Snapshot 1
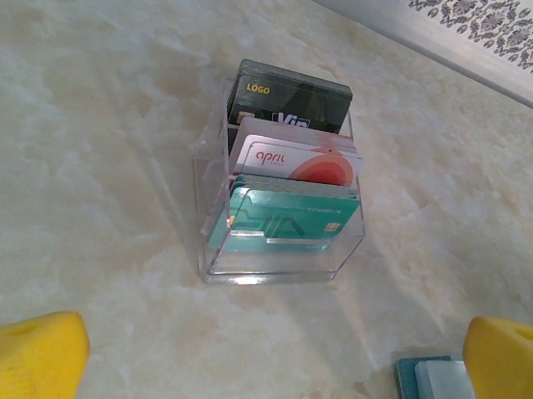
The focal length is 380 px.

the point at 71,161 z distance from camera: 23.8 cm.
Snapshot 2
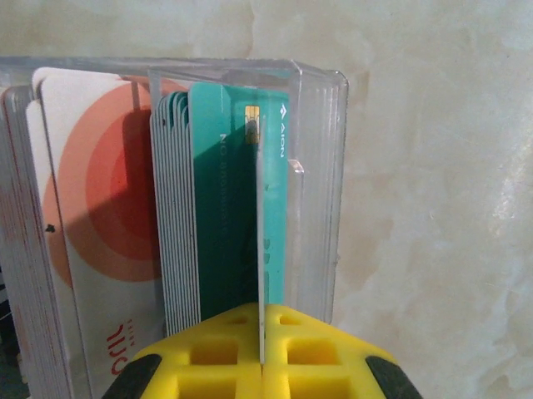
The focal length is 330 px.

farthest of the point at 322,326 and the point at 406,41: The point at 406,41.
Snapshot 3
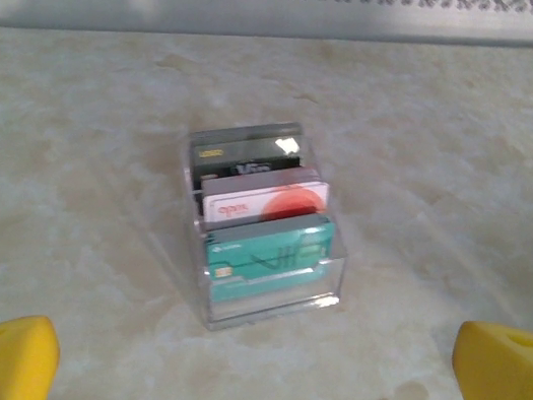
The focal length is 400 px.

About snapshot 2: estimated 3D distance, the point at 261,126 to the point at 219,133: 1.5 cm.
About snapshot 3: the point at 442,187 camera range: 40.3 cm.
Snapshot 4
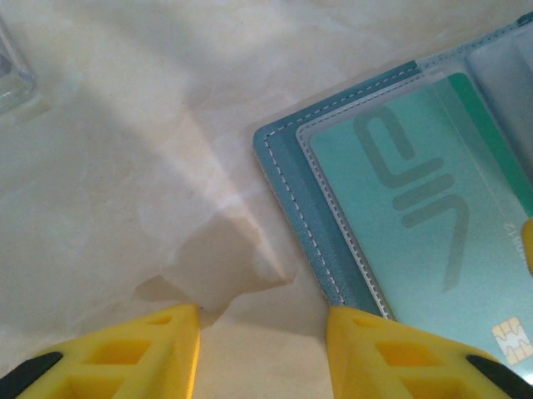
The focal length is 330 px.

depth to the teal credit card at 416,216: 9.4 cm.
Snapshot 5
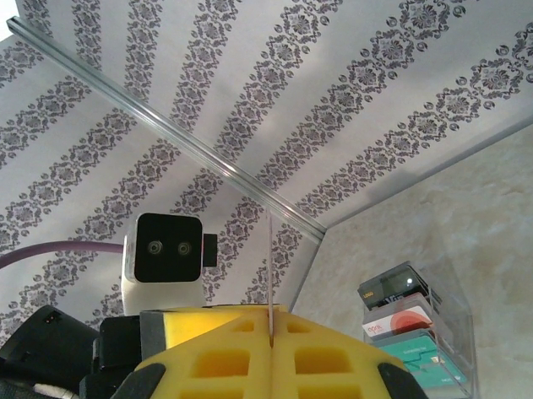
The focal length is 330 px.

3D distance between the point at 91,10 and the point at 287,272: 75.5 cm.
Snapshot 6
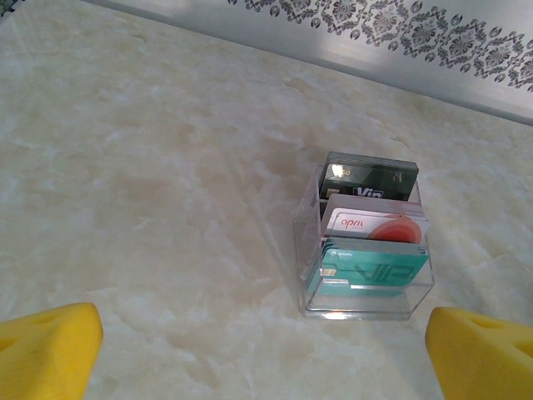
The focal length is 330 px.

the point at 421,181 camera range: 40.0 cm.
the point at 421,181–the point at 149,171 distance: 31.6 cm.
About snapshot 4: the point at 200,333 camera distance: 9.3 cm.
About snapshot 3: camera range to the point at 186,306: 29.3 cm.
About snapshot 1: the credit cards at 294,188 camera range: 23.5 cm.
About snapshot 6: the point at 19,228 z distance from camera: 26.6 cm.
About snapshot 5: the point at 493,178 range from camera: 44.7 cm.
